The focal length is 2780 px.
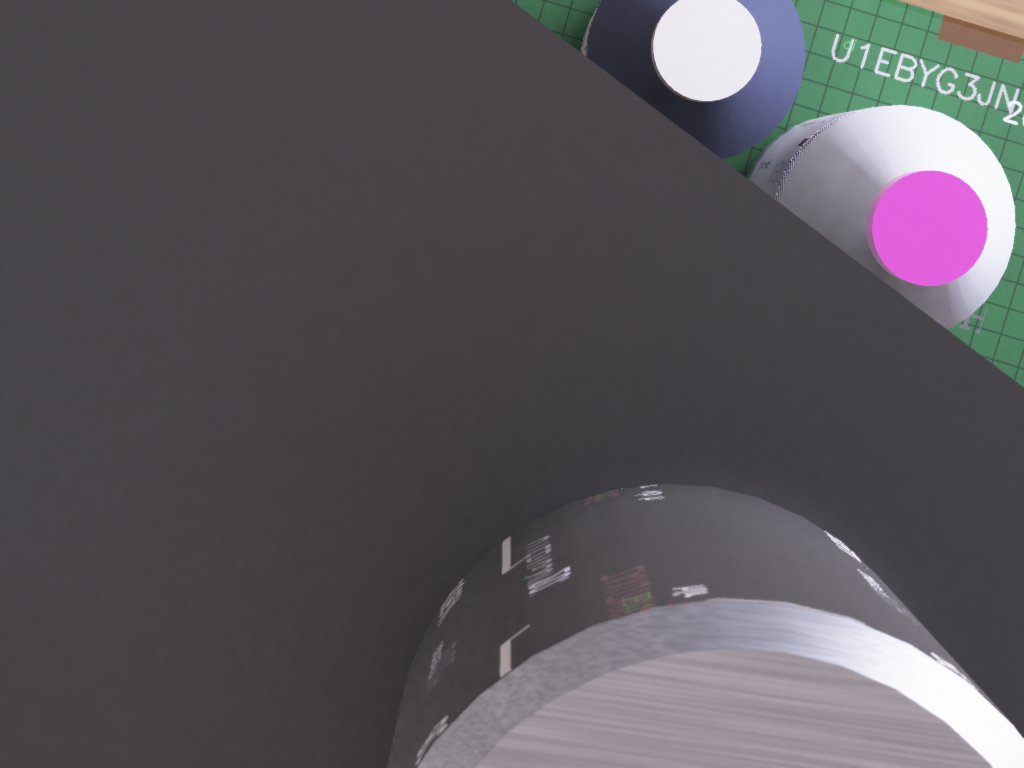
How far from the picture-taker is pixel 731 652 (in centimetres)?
26.7

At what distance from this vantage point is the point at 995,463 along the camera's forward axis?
1.235 ft

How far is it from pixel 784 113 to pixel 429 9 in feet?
1.495

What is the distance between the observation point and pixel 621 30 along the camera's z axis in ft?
2.635

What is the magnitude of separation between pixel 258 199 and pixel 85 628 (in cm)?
6.3

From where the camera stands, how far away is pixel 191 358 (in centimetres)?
37.5

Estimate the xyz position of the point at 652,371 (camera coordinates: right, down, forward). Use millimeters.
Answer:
(19, -2, 376)

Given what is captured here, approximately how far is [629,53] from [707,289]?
43.2 cm

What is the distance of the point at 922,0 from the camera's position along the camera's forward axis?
60.19 inches

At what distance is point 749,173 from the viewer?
3.013 feet

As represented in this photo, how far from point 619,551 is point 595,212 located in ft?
0.238

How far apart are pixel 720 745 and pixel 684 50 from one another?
52.1cm

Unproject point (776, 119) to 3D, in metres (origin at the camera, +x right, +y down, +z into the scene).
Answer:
(0.078, -0.078, 0.816)

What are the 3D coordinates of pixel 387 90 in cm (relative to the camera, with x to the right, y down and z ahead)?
(-1.7, -3.9, 37.3)

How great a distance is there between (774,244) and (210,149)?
7.7cm

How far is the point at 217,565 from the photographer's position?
1.239 ft

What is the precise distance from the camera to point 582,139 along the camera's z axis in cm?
37.3

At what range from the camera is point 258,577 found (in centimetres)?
37.8
